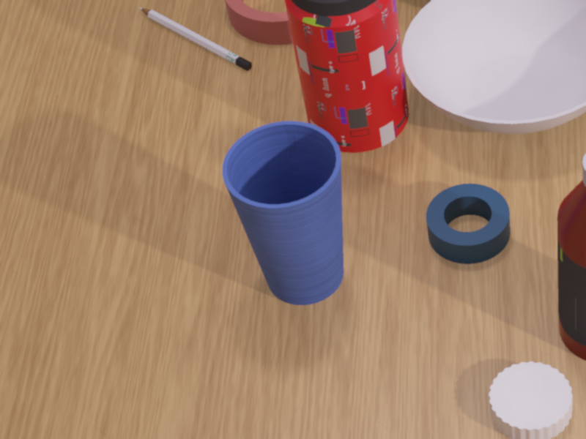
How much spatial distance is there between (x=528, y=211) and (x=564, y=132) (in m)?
0.080

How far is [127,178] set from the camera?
1.065m

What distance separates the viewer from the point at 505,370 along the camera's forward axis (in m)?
0.887

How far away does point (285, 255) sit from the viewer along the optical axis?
3.006ft

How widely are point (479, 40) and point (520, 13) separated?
1.46 inches

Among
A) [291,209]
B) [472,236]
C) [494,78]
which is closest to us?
[291,209]

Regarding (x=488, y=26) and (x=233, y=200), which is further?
(x=488, y=26)

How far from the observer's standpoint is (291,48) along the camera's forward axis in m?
1.135

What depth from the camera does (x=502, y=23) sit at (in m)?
1.096

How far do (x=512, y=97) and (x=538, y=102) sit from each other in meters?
0.019

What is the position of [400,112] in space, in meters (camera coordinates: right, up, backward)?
(0.077, 0.077, -1.035)

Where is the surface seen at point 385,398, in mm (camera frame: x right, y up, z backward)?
(58, -111, -903)

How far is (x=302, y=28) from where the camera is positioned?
967 mm

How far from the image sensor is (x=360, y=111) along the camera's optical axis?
1.011 meters

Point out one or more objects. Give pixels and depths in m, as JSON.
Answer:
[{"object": "bowl", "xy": [500, 61], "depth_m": 1.085}]

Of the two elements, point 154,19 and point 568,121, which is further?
point 154,19

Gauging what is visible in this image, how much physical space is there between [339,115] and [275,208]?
0.161 meters

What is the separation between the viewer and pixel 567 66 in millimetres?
1070
